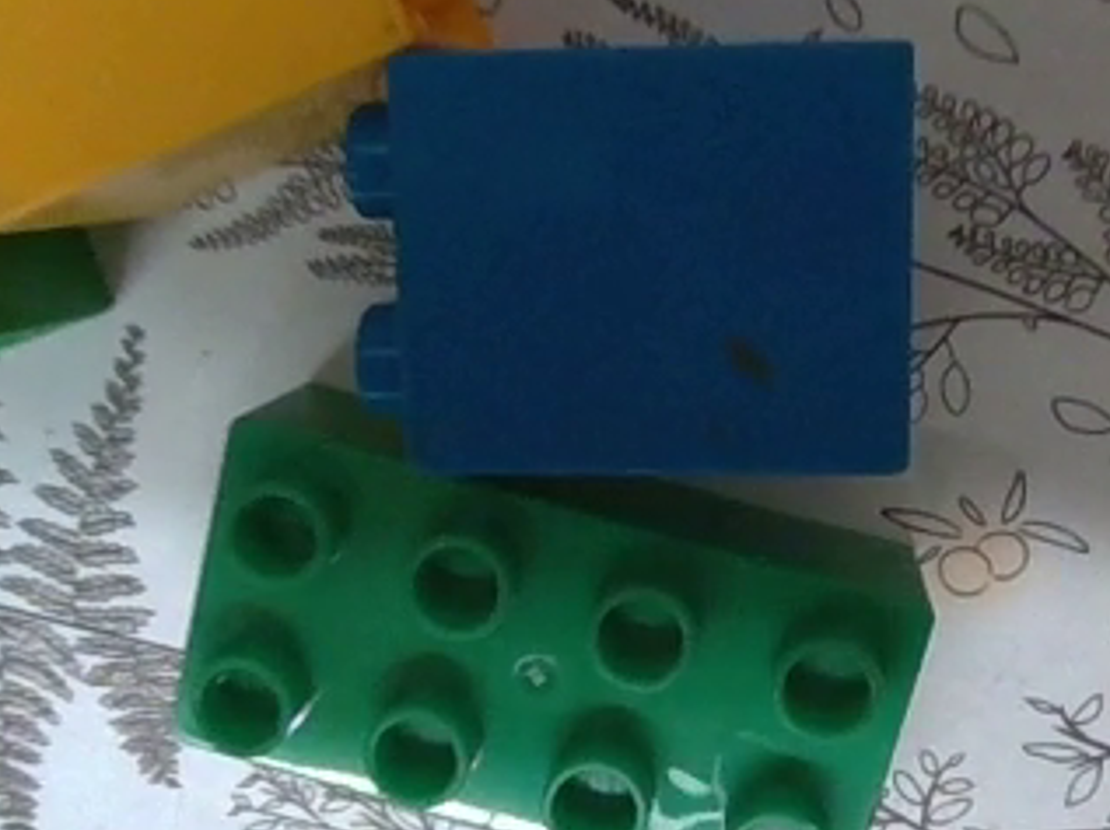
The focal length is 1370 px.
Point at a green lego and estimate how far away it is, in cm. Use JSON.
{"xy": [555, 691], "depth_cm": 12.0}
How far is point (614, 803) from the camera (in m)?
0.120
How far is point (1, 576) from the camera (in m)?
0.144
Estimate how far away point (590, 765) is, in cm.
11.6
